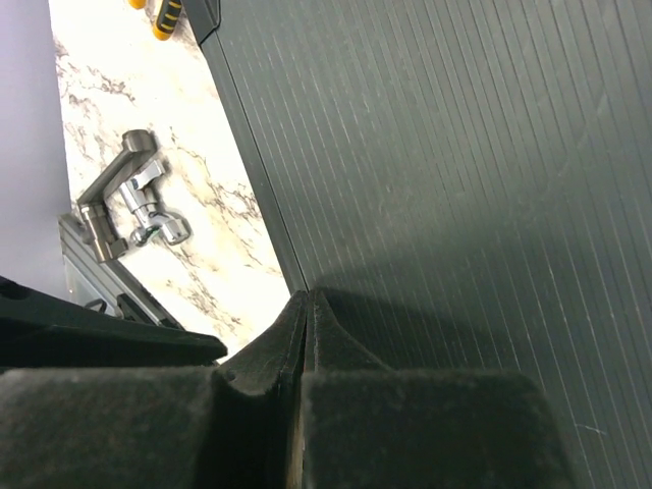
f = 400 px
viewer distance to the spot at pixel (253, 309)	34.3 cm.
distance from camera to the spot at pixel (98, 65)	38.3 cm.
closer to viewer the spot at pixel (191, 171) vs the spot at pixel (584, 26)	The spot at pixel (584, 26).
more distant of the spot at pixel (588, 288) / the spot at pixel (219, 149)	The spot at pixel (219, 149).
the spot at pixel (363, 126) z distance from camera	12.5 cm.
